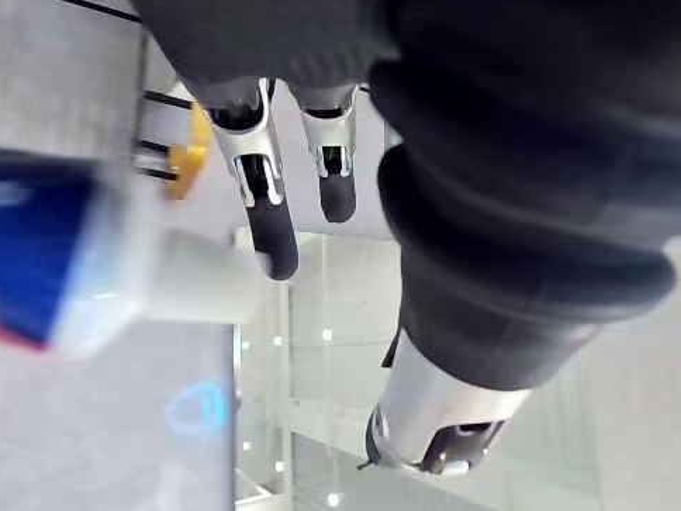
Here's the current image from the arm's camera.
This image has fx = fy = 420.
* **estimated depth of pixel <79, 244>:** 8.8 centimetres.
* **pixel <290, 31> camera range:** 8.0 centimetres.
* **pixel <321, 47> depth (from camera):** 8.0 centimetres.
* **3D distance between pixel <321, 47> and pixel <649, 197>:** 6.0 centimetres.
